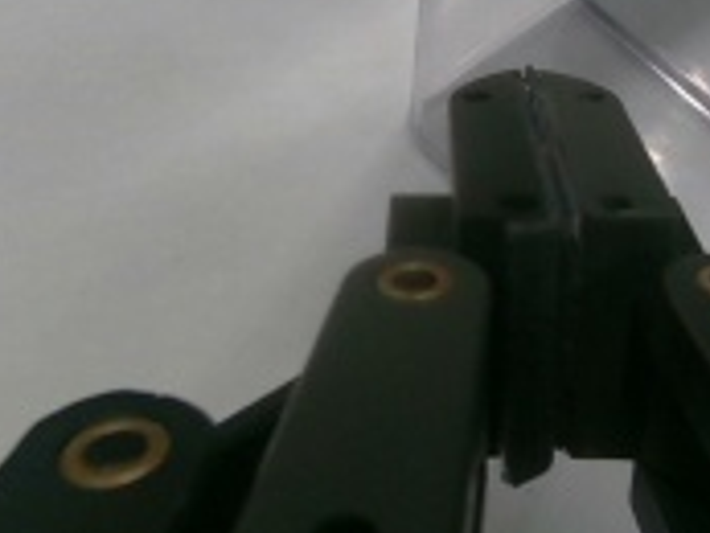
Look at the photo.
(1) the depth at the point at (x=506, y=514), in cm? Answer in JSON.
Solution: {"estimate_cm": 11.4}
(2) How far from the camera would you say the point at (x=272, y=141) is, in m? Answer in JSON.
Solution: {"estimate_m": 0.138}
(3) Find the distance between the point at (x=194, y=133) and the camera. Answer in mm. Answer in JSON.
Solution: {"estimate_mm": 139}
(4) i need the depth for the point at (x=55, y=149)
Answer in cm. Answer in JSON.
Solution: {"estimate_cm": 13.8}
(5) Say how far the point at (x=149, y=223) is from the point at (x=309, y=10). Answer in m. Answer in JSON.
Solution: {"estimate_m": 0.046}
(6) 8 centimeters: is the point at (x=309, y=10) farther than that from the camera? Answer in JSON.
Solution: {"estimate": true}
